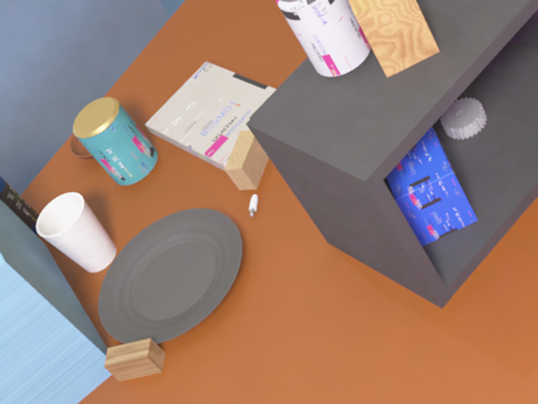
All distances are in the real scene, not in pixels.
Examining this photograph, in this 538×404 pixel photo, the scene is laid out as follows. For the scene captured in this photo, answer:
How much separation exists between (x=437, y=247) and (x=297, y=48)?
0.48 metres

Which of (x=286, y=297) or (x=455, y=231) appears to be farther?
(x=286, y=297)

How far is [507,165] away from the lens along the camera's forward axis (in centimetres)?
108.5

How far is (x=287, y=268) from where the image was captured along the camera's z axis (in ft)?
3.81

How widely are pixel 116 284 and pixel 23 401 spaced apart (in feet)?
0.64

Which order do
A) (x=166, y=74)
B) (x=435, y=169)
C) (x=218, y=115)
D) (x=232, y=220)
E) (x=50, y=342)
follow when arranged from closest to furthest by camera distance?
1. (x=435, y=169)
2. (x=50, y=342)
3. (x=232, y=220)
4. (x=218, y=115)
5. (x=166, y=74)

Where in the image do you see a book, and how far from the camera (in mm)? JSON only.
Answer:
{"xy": [209, 113], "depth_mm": 1394}

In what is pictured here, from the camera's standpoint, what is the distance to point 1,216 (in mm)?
1241

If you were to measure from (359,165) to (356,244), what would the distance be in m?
0.18

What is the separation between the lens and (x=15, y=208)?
139.4 centimetres

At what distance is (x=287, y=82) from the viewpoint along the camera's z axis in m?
1.03

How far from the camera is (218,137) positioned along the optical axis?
53.15 inches

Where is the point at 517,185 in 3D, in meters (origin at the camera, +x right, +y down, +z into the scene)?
(0.264, -0.017, 1.061)

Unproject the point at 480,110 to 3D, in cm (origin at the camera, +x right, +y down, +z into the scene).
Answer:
(24.0, -10.3, 113.2)

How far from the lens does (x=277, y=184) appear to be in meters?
1.26

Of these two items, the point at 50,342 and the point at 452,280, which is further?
the point at 50,342

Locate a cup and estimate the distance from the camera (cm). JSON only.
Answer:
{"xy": [80, 235], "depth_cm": 126.1}

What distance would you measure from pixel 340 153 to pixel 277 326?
0.27 m

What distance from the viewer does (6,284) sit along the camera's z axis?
1055mm
